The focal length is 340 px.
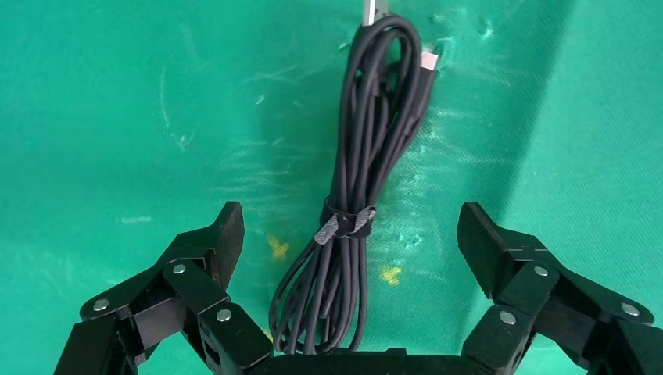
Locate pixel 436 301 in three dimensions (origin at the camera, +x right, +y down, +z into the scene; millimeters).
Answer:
(58, 61, 188)

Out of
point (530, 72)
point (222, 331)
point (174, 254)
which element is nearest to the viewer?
point (222, 331)

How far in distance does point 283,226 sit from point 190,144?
0.07m

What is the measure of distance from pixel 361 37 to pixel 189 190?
119mm

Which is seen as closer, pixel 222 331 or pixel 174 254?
pixel 222 331

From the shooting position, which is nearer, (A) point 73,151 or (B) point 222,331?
(B) point 222,331

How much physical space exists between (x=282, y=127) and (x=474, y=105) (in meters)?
0.09

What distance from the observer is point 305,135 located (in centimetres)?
17.1

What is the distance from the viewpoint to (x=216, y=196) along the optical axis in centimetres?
18.4

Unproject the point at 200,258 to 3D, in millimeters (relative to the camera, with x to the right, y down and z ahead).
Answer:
(-43, 22, 112)

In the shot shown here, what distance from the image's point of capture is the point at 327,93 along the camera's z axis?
0.16m

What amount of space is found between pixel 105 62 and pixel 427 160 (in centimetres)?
17.0

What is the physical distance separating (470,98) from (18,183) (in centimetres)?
25.0

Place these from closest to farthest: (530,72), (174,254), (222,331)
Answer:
(222,331) → (174,254) → (530,72)

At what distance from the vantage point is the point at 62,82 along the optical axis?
175 mm

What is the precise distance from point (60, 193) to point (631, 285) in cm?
31.5

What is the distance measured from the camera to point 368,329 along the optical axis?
0.20 meters

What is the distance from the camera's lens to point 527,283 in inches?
3.84

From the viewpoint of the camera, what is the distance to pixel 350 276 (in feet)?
0.54

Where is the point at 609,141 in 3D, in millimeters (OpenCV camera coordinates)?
(130, -23, 159)

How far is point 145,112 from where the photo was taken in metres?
0.18

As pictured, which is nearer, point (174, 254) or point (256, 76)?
point (174, 254)

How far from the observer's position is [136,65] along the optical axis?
17.0 cm
